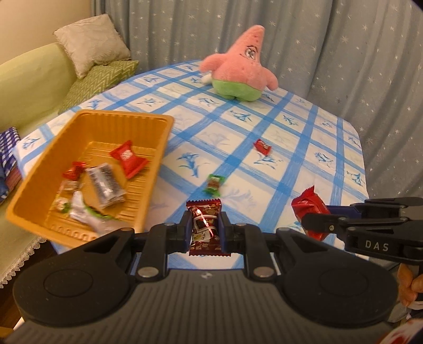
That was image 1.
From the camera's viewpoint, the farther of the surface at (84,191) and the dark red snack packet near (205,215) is the surface at (84,191).
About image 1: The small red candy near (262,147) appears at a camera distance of 41.3 centimetres.
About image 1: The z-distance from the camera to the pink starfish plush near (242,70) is 48.7 centimetres.
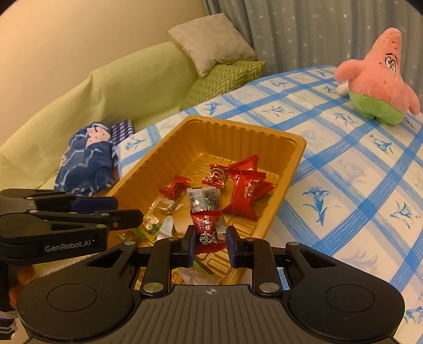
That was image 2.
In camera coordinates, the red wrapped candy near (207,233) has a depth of 13.6 centimetres.
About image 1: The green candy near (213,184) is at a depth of 32.3 centimetres.
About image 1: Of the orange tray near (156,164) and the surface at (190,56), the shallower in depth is the orange tray near (156,164).
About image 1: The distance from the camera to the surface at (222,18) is 70.4 centimetres.
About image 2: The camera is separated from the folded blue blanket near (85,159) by 76.9 centimetres.
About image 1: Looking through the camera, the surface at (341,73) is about 60.9 centimetres away.
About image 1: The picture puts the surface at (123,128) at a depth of 35.9 centimetres.
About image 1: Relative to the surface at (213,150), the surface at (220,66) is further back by 9.9 centimetres.
